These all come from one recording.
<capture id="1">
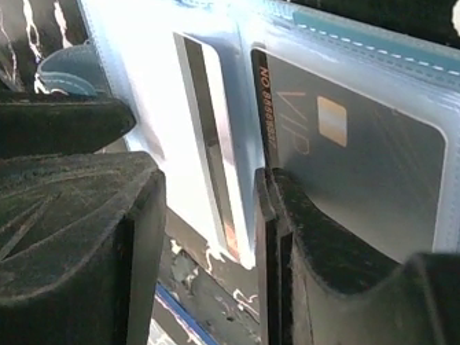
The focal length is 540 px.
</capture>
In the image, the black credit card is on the right.
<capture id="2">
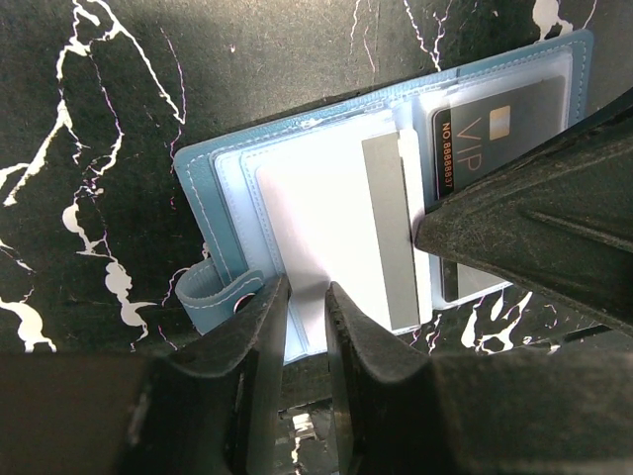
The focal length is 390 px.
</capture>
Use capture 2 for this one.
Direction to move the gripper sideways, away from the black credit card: left.
